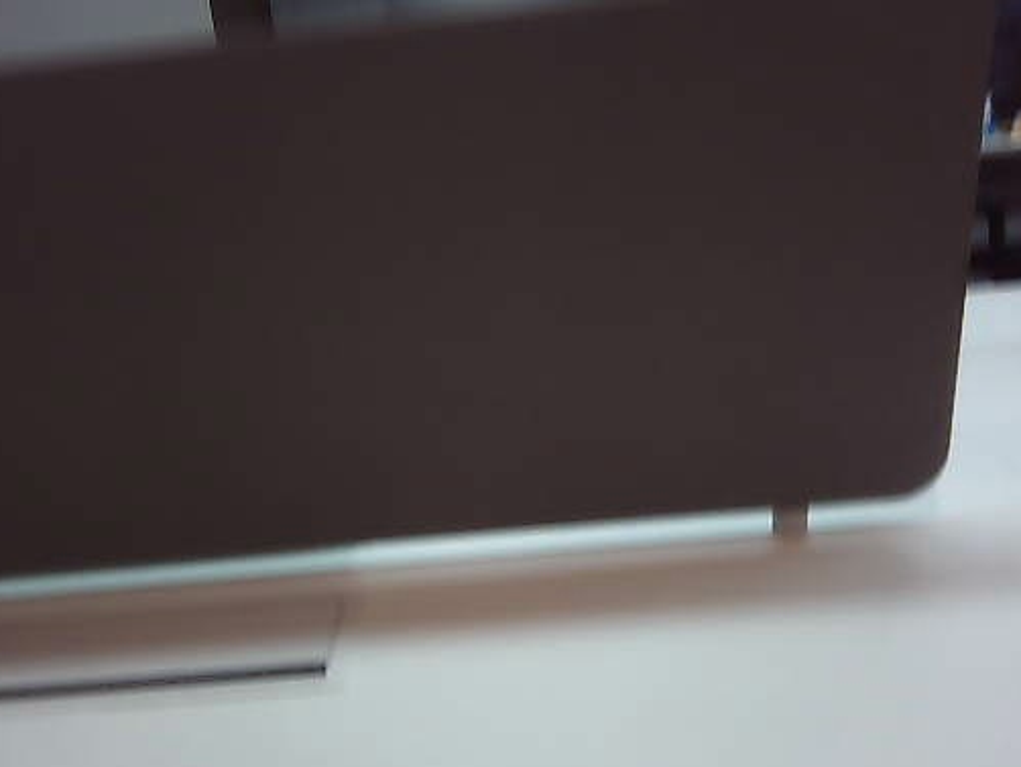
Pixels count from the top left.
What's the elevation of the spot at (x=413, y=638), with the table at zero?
approx. 0.0 in
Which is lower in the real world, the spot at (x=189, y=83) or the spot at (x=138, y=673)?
the spot at (x=138, y=673)
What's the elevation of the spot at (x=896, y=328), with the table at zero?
approx. 5.9 in
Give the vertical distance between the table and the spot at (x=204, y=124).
approx. 11.8 in
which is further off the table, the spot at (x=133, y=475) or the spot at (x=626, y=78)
the spot at (x=626, y=78)
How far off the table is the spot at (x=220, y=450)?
approx. 4.1 in
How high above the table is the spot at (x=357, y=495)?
approx. 2.5 in
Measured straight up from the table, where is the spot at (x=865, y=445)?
approx. 3.0 in
